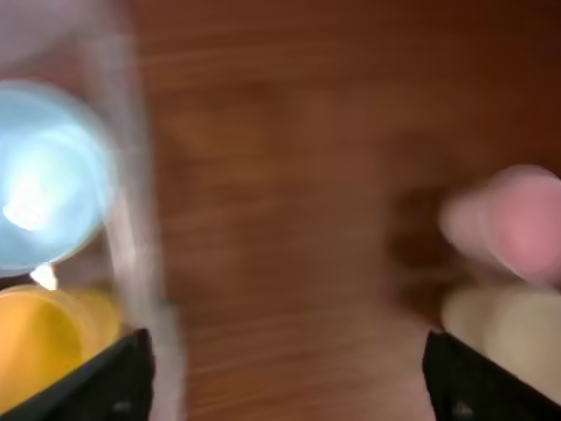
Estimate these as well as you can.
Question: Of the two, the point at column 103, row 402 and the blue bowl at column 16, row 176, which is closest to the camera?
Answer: the point at column 103, row 402

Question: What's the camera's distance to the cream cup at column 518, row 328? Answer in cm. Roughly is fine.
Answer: 26 centimetres

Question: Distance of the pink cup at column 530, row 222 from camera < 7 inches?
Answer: no

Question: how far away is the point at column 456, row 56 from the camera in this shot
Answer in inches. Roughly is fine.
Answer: 14 inches

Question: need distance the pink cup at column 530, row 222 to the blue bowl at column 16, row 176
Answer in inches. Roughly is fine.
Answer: 15 inches

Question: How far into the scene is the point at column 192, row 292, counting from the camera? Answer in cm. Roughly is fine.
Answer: 32 centimetres

